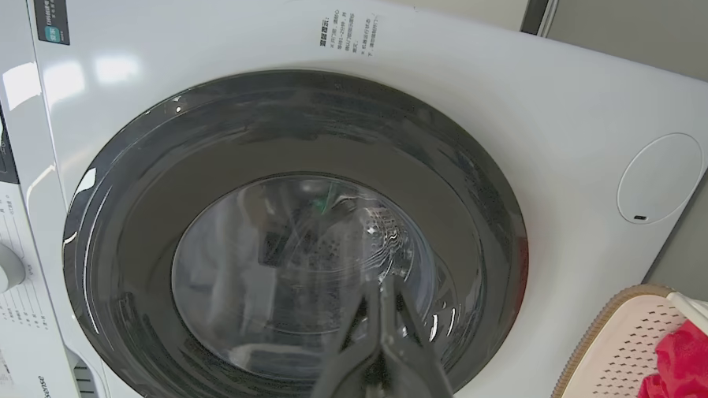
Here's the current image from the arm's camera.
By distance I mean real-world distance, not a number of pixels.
pixel 172,314 to pixel 501,49 dist - 43.9 cm
estimated 3D distance, pixel 27,264 to pixel 609,308 - 63.5 cm
depth at pixel 172,314 - 43.5 cm
pixel 210,202 or pixel 638,268 farther away - Pixel 638,268
pixel 146,31 camera distance - 34.5 cm
Distance (pixel 146,31, pixel 638,268) - 60.5 cm
pixel 501,49 range from camera - 36.7 cm
pixel 609,308 distance to camera - 39.7 cm
